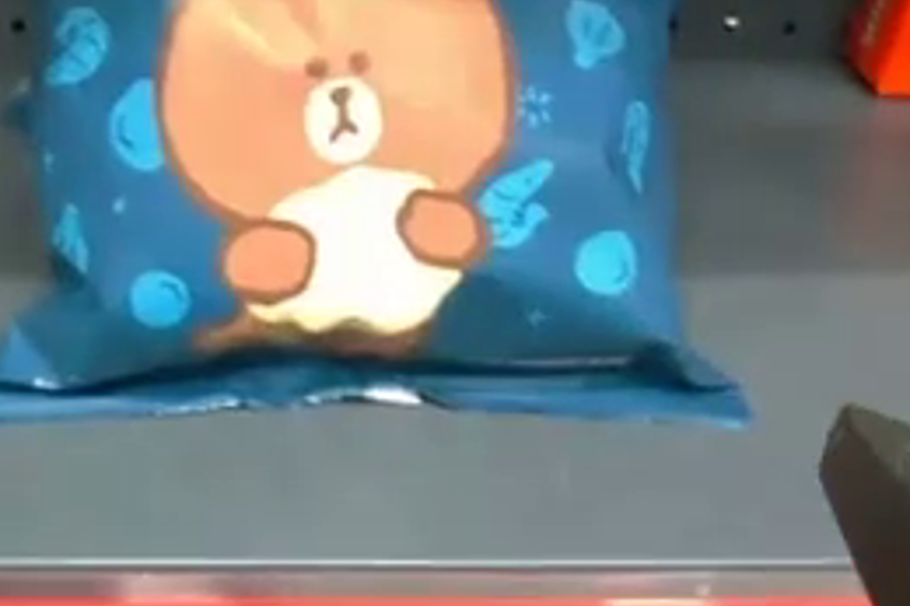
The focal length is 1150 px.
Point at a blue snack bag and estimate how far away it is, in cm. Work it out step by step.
Pixel: (344, 117)
Endpoints: (29, 129), (666, 129)
Size in pixels = 666 - 29 = 637 px
Real size: about 16.7 cm
Depth = focal length * real size / size in pixels = 1150 * 16.7 / 637 = 30.1 cm
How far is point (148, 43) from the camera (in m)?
0.272
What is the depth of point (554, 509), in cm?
29.9
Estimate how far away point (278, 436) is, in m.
0.316
